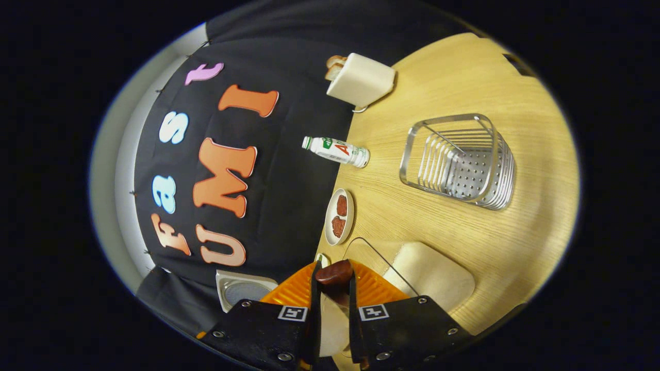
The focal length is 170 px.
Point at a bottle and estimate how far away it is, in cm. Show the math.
Pixel: (331, 148)
Edges: (303, 141), (368, 160)
Size in the image = √((368 - 303)² + (160 - 141)²) = 68 px
Physical size ≈ 17.4 cm
Depth = focal length × physical size / size in the image = 170 × 17.4 / 68 = 43.5 cm
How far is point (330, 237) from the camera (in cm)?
55.4
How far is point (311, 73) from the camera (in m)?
0.691
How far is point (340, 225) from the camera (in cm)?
50.7
